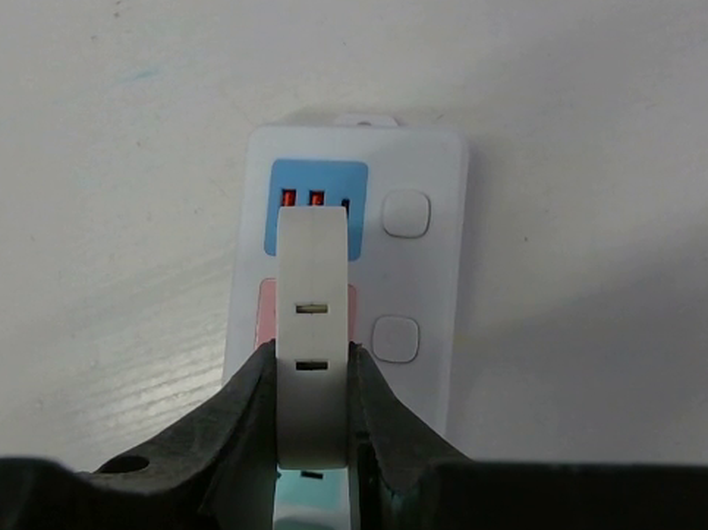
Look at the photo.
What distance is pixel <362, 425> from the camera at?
9.4 cm

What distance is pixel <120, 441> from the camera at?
23.1 cm

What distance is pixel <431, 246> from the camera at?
19.2 cm

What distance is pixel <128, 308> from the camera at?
23.6 cm

